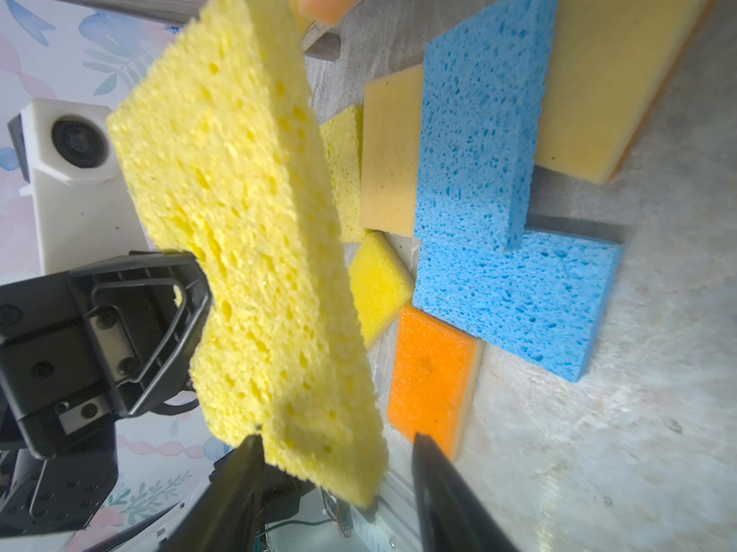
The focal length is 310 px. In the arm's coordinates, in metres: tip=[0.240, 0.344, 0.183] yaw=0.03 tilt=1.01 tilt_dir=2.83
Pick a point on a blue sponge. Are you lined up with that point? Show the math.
Blue sponge: pixel (524, 297)
Spot straight below the gripper: (554, 339)
Error right in the picture ≈ -0.017 m
Error up in the picture ≈ 0.020 m
Picture right, in the arm's axes = (cos(yaw), sin(yaw)) = (cos(0.03), sin(0.03)) = (1.000, 0.030)
Picture up, in the arm's axes = (-sin(yaw), cos(yaw)) = (-0.030, 1.000)
Move = error right × picture right + error up × picture up = -0.017 × (1.000, 0.030) + 0.020 × (-0.030, 1.000) = (-0.018, 0.019) m
Target = tip + move = (0.240, 0.344) + (-0.018, 0.019) = (0.222, 0.363) m
Length of the move = √((-0.018)² + 0.019²) = 0.026 m
Lined up (within 0.02 m)? 0.026 ≥ 0.02, so no
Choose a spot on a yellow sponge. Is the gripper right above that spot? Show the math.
Yellow sponge: pixel (383, 282)
Spot straight below the gripper: (554, 339)
Error right in the picture ≈ -0.136 m
Error up in the picture ≈ 0.009 m
Picture right, in the arm's axes = (cos(yaw), sin(yaw)) = (cos(0.03), sin(0.03)) = (1.000, 0.030)
Picture up, in the arm's axes = (-sin(yaw), cos(yaw)) = (-0.030, 1.000)
Move = error right × picture right + error up × picture up = -0.136 × (1.000, 0.030) + 0.009 × (-0.030, 1.000) = (-0.136, 0.005) m
Target = tip + move = (0.240, 0.344) + (-0.136, 0.005) = (0.104, 0.349) m
Length of the move = √((-0.136)² + 0.005²) = 0.136 m
Lined up (within 0.02 m)? 0.136 ≥ 0.02, so no
